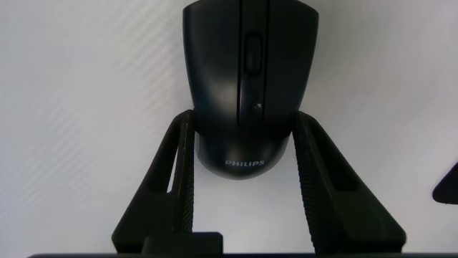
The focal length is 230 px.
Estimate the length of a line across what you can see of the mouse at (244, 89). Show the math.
Real size ≈ 5.4 cm
Edges: (190, 89), (304, 89)
Apparent size = 304 − 190 = 114 px
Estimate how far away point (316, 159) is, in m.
0.090
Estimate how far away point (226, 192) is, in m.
0.181
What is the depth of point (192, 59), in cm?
10.2
